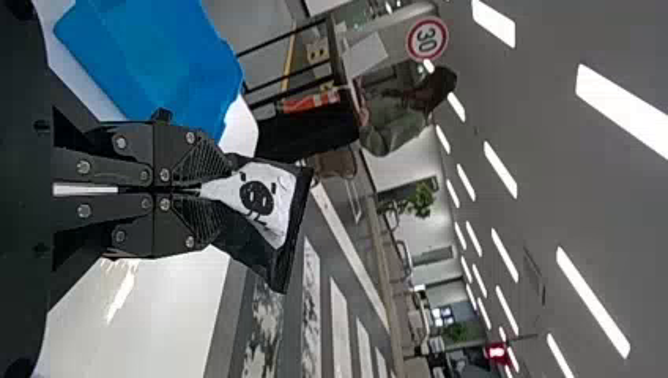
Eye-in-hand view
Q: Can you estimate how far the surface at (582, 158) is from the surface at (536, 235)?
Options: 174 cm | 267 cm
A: 174 cm
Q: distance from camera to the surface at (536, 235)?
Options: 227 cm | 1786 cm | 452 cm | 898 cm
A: 452 cm
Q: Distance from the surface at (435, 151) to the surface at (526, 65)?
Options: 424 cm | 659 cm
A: 424 cm
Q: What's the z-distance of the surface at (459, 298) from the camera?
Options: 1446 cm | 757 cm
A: 757 cm
